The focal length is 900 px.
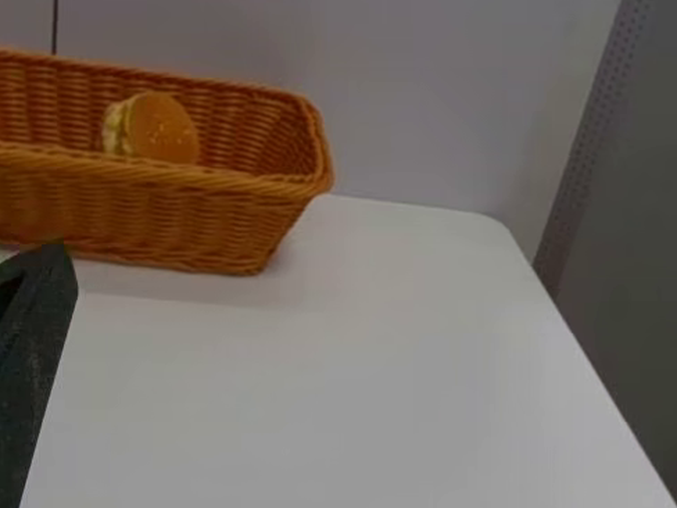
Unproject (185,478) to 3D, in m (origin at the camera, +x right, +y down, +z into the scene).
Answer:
(-0.077, 0.112, 0.445)

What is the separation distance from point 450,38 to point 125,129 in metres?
0.274

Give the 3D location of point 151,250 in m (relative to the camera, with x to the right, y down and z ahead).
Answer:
(-0.126, -0.002, 0.611)

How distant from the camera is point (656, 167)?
1.066 meters

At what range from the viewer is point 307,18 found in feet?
2.367

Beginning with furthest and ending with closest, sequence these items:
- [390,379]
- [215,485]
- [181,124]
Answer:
[181,124] > [390,379] > [215,485]

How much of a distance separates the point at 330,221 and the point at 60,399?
321 millimetres

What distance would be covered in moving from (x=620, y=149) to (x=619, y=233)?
0.104 m

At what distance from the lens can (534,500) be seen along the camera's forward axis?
48.2 cm

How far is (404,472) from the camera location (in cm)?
48.2

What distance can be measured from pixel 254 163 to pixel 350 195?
0.106m

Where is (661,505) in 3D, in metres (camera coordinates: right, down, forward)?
(0.182, 0.142, 0.499)

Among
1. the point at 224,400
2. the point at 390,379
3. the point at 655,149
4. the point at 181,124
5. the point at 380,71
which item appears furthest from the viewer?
the point at 655,149

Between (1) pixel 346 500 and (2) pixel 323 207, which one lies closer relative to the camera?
(1) pixel 346 500

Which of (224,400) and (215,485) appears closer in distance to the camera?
(215,485)

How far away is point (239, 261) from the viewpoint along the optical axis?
2.050 ft

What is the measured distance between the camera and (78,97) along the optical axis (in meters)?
0.707

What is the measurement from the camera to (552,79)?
771 millimetres

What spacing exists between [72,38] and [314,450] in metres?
0.402

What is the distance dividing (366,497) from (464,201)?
411mm

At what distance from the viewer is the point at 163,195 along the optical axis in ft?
1.876

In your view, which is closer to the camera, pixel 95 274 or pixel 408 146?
pixel 95 274

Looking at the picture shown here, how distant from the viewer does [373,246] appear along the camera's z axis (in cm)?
72.3
